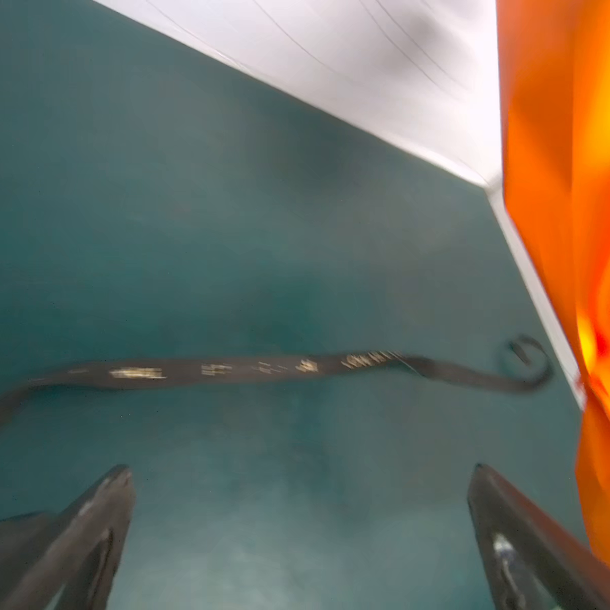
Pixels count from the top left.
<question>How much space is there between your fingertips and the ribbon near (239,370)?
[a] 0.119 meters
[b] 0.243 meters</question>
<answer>b</answer>
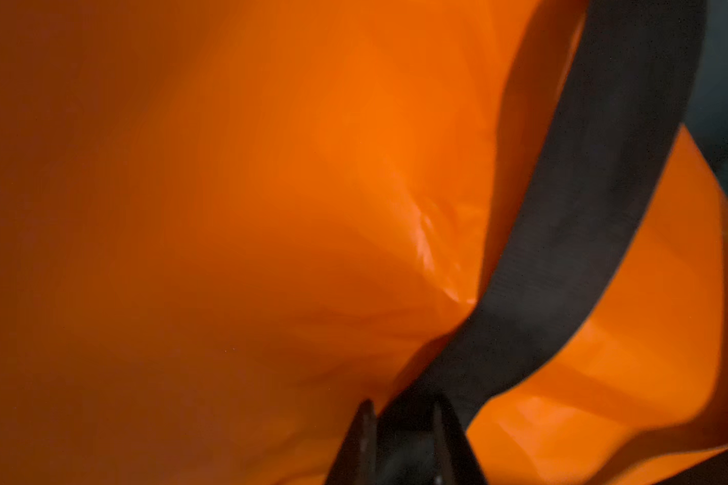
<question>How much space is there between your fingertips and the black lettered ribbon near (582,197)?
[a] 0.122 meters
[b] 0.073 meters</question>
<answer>b</answer>
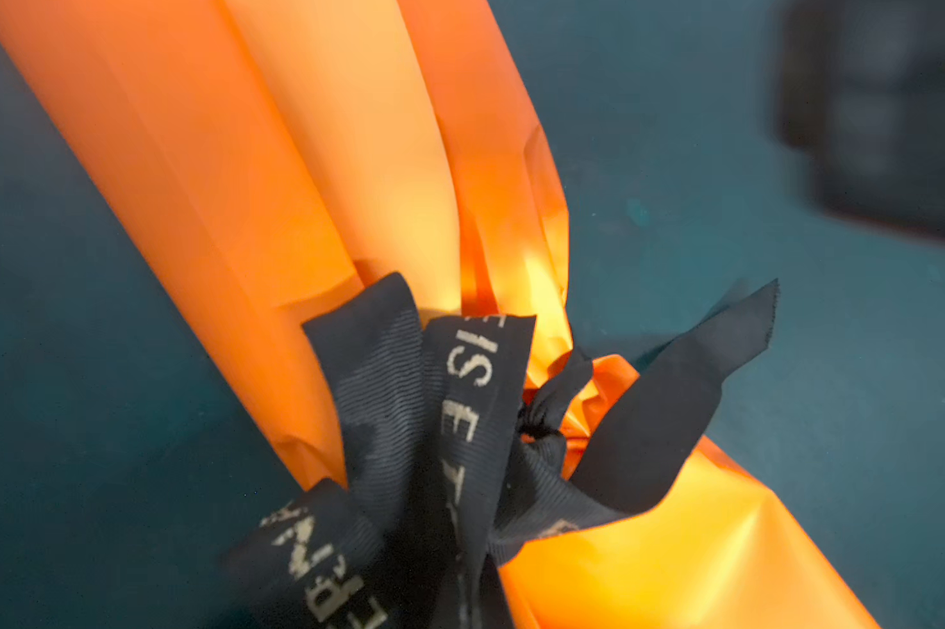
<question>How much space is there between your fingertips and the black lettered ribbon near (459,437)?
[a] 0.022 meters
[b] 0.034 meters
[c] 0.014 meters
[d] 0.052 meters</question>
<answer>b</answer>
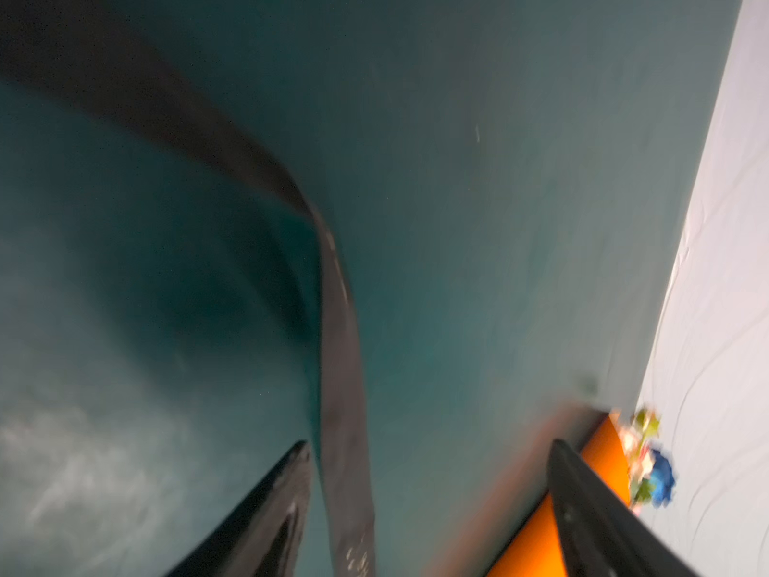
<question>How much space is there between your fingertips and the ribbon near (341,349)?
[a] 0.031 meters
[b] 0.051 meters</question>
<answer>b</answer>
